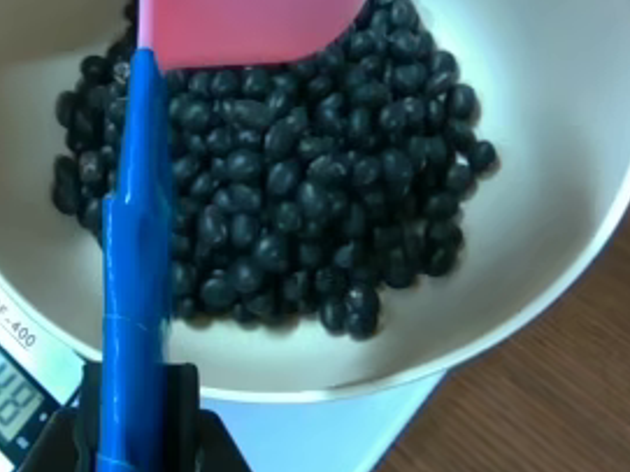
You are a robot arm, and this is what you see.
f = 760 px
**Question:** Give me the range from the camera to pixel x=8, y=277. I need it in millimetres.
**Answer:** 162 mm.

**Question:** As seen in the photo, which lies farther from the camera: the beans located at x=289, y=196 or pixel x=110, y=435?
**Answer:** The beans located at x=289, y=196.

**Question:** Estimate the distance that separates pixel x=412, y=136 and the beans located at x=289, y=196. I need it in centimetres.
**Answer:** 4.0 cm.

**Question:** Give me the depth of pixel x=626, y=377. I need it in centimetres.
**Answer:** 25.6 cm.

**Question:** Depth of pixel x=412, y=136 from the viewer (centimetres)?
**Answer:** 22.3 cm.

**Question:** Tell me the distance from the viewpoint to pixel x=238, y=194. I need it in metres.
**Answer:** 0.209 m.

